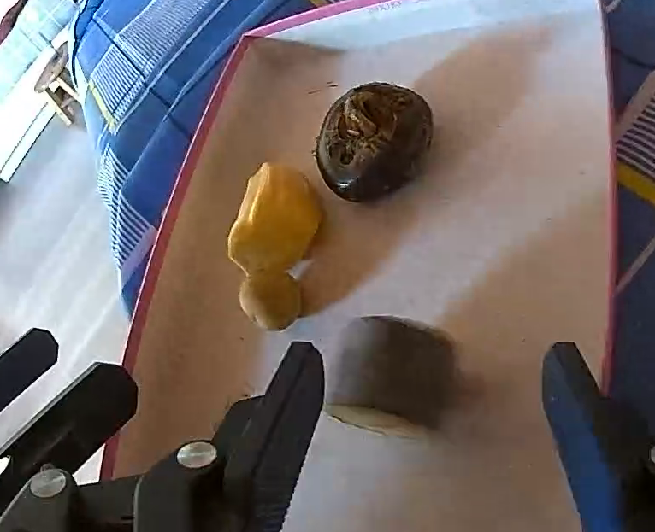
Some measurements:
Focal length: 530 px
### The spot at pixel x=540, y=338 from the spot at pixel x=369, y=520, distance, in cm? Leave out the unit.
8.1

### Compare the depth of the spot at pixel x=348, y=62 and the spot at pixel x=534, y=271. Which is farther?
spot at pixel x=348, y=62

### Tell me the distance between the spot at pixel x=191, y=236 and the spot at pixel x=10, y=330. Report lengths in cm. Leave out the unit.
174.9

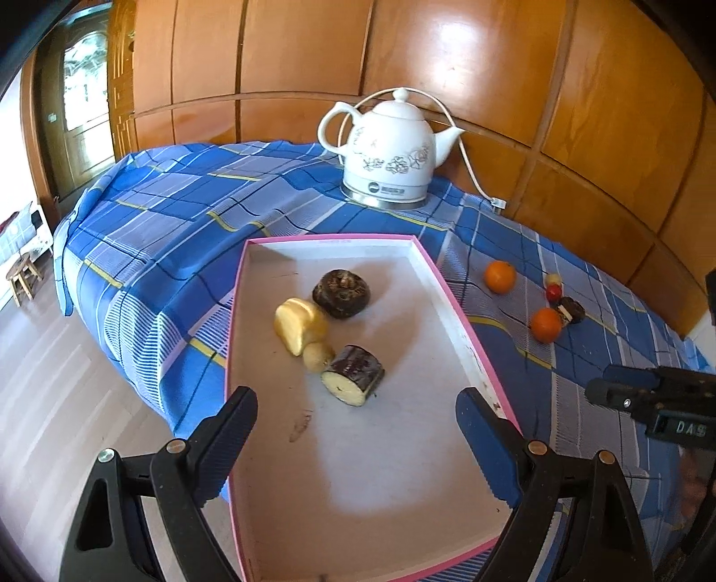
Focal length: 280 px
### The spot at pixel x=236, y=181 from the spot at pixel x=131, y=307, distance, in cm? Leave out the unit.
32.6

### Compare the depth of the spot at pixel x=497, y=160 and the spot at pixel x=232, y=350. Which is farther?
spot at pixel x=497, y=160

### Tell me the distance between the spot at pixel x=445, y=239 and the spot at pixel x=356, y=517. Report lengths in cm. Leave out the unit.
32.5

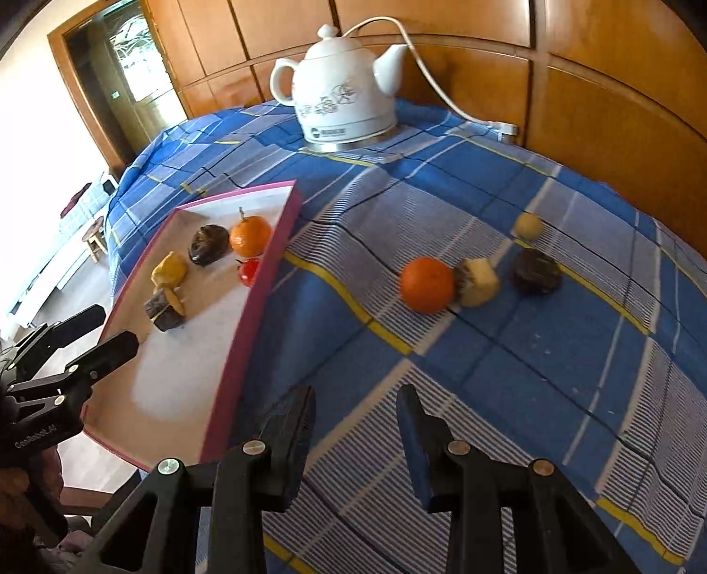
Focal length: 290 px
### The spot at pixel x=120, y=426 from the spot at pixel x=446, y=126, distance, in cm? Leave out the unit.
58.3

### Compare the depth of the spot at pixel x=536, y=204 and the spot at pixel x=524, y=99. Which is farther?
spot at pixel x=524, y=99

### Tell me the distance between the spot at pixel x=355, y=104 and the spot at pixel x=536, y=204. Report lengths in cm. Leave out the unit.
25.9

